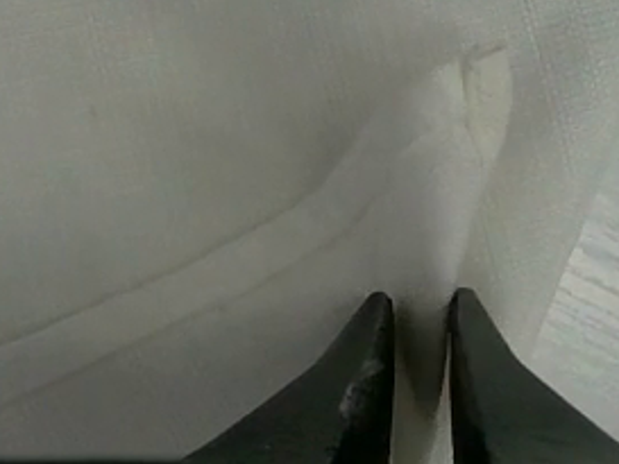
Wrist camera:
Measured in 3D, the distance from pixel (522,100) to pixel (103,322) is 8.6 cm.
The straight-line distance between pixel (454,177) and pixel (153,41) is 6.0 cm.
From where the picture was taken, pixel (454,177) is about 16.3 cm away.
Given pixel (522,100) and pixel (307,451), the farther one from the lens is pixel (522,100).
From where the picture was taken, pixel (153,41) is about 16.2 cm away.
The camera is separated from pixel (103,322) by 15.8 cm.
